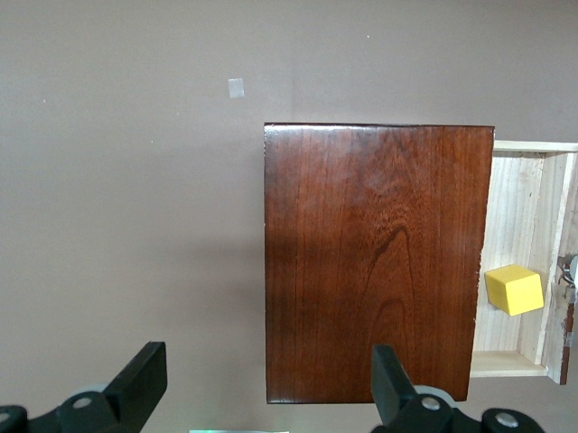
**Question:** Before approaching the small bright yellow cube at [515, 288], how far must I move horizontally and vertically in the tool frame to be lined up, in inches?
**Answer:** right 12.2 in / down 2.2 in

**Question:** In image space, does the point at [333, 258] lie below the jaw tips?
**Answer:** no

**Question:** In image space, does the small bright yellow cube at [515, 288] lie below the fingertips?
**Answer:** no

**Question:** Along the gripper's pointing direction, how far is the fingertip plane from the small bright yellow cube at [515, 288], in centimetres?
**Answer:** around 29.8 cm

